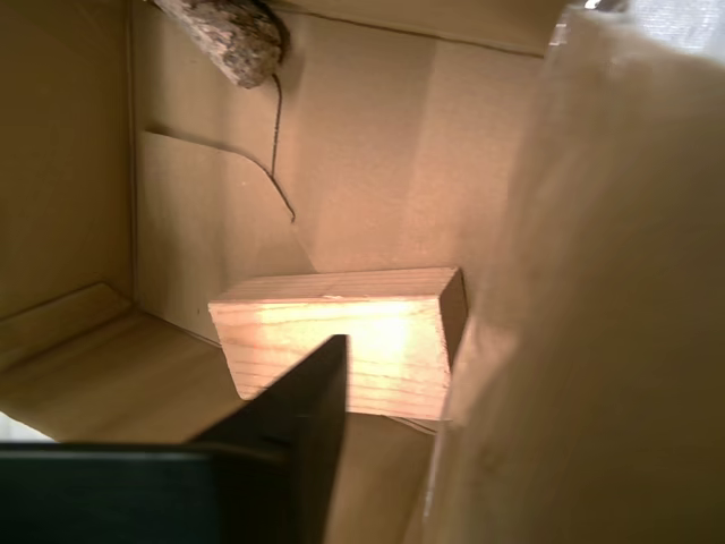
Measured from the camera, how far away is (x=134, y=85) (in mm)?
211

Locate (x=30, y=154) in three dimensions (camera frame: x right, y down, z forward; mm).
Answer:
(-143, -50, 180)

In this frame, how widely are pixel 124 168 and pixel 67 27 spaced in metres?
0.07

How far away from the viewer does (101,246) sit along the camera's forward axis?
0.23 m

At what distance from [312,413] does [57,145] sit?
19.0 cm

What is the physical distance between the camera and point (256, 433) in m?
0.06

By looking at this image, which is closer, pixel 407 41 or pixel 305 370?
pixel 305 370

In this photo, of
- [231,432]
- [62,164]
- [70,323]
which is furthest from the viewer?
[70,323]

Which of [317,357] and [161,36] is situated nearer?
[317,357]

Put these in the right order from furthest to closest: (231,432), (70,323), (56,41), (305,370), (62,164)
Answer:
(70,323)
(62,164)
(56,41)
(305,370)
(231,432)

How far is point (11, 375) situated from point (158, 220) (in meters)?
0.10

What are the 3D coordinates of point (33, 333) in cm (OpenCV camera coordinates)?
(-16.5, 2.9, 21.0)

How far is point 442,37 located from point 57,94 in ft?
0.53

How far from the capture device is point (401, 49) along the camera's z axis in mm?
176

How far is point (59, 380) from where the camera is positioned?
0.21 metres

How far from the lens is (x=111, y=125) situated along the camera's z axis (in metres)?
0.21

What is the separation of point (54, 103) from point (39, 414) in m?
0.14

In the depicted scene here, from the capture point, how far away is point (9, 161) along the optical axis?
0.574ft

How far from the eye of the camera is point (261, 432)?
0.06 m

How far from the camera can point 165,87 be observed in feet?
0.72

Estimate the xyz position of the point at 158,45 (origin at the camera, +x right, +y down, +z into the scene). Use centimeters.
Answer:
(-10.4, -11.2, 21.0)

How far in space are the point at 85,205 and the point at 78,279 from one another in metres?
0.04

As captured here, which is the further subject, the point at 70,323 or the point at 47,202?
the point at 70,323
